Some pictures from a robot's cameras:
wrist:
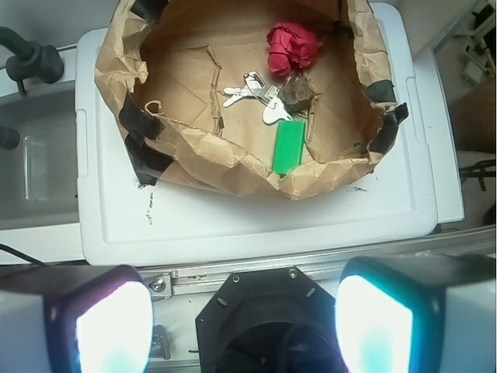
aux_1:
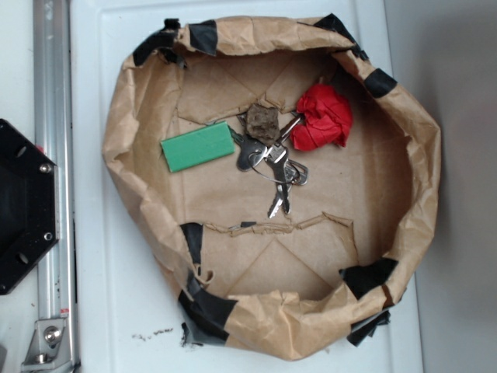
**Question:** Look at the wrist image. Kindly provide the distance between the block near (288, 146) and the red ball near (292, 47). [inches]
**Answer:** 4.1 in

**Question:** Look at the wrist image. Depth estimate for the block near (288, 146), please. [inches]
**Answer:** 10.9 in

